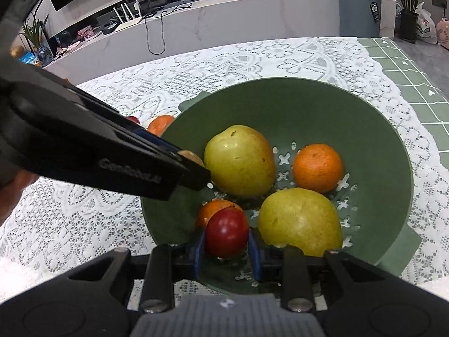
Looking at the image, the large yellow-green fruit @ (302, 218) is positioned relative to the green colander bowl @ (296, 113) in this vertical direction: down.
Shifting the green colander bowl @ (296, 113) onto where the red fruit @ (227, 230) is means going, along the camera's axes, 7.0 cm left, 9.4 cm down and 10.0 cm back.
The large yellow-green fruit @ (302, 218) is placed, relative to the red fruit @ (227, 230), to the right in this shot.
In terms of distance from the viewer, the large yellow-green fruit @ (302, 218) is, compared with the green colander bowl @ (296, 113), closer.
